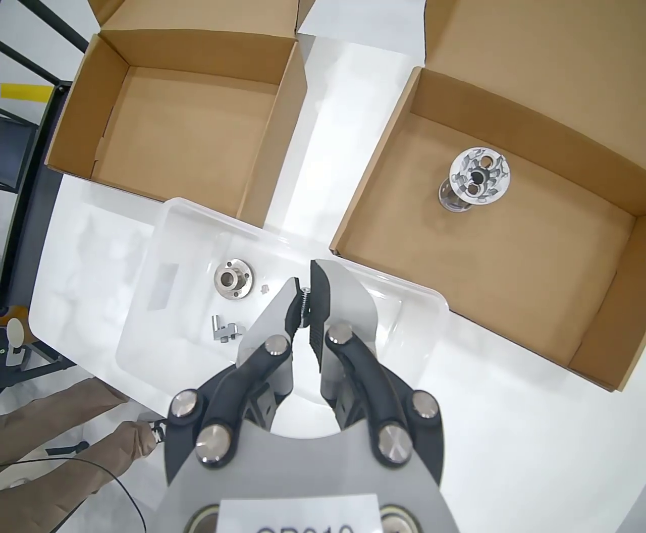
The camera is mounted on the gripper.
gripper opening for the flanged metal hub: 5.0 cm.
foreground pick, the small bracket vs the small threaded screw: The small threaded screw.
